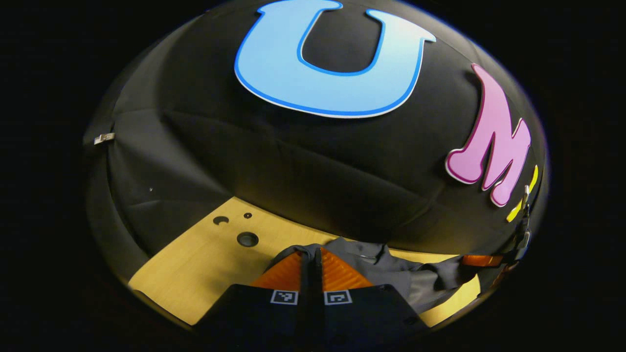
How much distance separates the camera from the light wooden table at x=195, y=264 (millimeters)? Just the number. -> 212
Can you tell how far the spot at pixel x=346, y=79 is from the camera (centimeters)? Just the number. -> 16.7
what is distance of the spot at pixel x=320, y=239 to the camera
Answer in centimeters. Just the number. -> 41.7
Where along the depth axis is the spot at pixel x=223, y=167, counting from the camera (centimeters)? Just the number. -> 34.5
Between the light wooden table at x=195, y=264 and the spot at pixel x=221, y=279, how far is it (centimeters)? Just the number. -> 7.0
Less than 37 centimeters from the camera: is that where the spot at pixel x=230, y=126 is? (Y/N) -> Y
